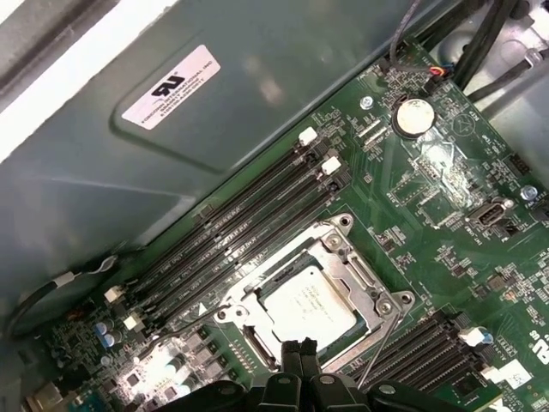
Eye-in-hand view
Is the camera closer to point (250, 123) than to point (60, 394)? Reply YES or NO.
YES
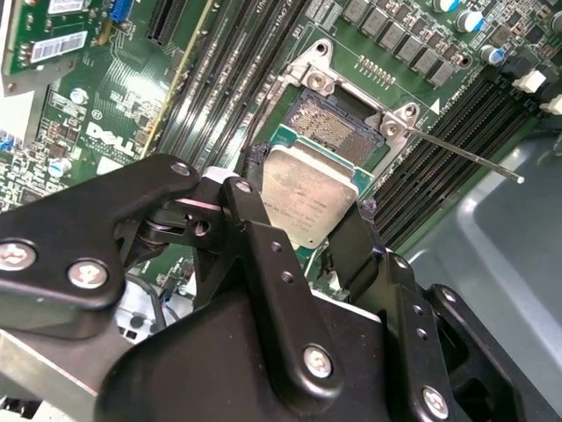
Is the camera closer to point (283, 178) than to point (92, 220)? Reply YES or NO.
NO
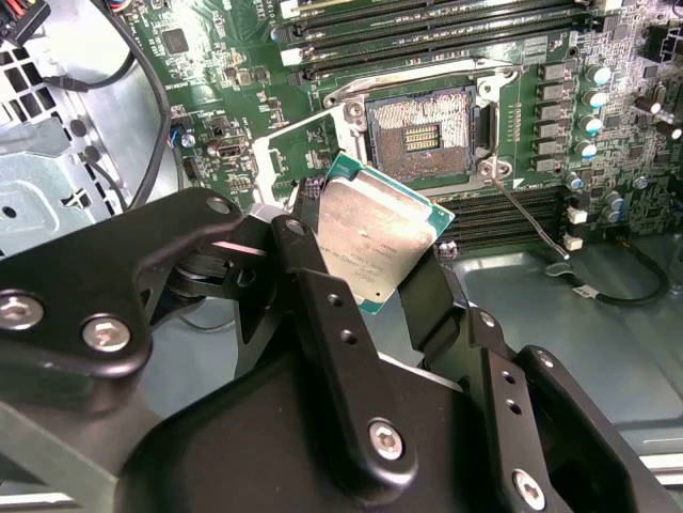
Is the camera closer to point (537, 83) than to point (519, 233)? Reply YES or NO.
YES
